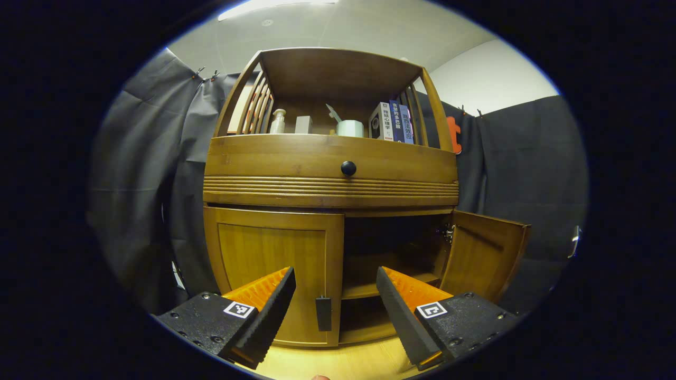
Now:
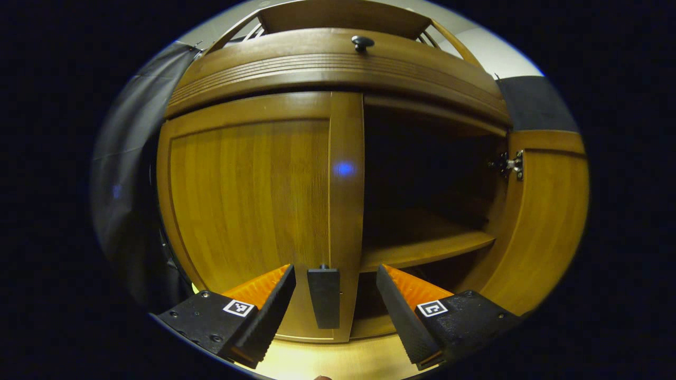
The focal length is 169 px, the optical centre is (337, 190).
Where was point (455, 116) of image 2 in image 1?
[405, 215]
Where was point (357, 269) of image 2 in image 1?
[340, 298]
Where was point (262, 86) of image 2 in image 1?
[284, 204]
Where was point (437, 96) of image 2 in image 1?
[393, 206]
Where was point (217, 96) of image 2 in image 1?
[250, 202]
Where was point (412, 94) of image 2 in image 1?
[376, 208]
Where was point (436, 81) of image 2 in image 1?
[396, 193]
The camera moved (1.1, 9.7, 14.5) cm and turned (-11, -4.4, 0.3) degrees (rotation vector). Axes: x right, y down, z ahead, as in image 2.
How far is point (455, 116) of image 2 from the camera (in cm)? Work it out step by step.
Same point in image 1: (405, 215)
Lens distortion: too large to triangulate
Depth ≈ 14.9 cm
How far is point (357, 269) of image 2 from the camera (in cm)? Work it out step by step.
Same point in image 1: (340, 298)
Lens distortion: too large to triangulate
Depth ≈ 18.1 cm
